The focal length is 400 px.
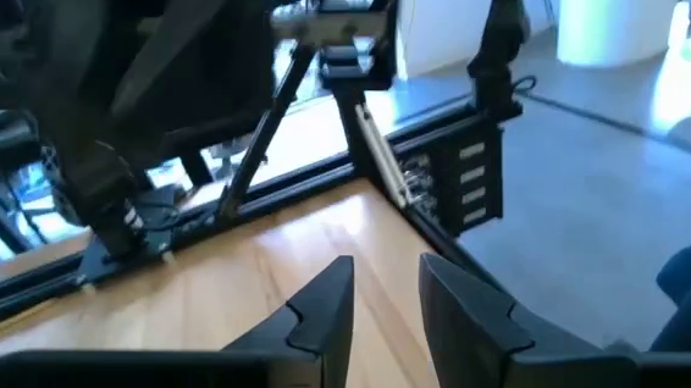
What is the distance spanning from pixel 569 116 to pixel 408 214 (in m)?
2.415

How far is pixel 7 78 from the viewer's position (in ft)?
0.542

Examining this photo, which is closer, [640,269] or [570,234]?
[640,269]

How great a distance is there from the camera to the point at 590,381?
0.038 meters

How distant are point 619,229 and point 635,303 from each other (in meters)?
0.384

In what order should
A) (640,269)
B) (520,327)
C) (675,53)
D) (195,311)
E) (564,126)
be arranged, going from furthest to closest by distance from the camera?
1. (675,53)
2. (564,126)
3. (640,269)
4. (195,311)
5. (520,327)

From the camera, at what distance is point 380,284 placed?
16.79 inches

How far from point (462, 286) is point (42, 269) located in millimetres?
696

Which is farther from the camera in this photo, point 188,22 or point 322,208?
point 322,208

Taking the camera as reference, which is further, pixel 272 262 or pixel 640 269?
pixel 640 269

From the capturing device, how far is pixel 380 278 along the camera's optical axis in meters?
0.434

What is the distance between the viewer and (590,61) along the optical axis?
3010 millimetres

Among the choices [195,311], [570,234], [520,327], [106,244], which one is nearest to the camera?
[520,327]

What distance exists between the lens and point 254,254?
1.720 ft

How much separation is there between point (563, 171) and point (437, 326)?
2.185 meters

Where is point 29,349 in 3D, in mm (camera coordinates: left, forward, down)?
(379, 471, 187)

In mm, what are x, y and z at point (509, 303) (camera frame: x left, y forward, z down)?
(-31, 73, 21)

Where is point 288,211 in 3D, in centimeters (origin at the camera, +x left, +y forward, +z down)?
(8.4, 59.1, 2.7)

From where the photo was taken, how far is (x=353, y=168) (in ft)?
2.010

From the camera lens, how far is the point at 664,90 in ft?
7.922

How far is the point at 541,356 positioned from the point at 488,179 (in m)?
0.650

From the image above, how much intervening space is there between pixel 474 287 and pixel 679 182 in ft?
7.142

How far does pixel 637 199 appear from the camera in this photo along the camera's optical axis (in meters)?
1.676
